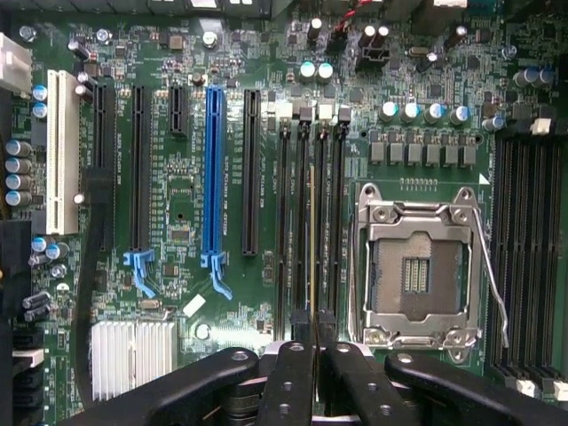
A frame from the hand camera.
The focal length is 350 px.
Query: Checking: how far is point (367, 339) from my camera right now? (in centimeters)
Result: 19.6
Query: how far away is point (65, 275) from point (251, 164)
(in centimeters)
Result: 12.4
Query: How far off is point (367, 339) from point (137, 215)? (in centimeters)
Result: 14.6
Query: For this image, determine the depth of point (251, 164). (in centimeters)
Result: 19.0
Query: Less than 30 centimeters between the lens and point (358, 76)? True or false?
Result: True.
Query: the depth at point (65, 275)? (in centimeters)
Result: 19.7
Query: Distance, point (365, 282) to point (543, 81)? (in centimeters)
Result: 14.9
